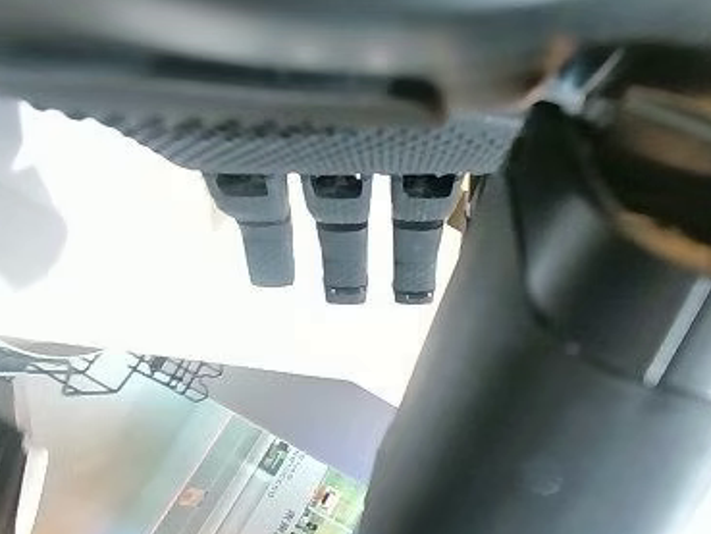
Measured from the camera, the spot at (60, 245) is 0.167 m away.
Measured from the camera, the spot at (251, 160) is 0.091 m away.
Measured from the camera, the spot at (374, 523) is 0.069 m away.
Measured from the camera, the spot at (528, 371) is 0.052 m away.
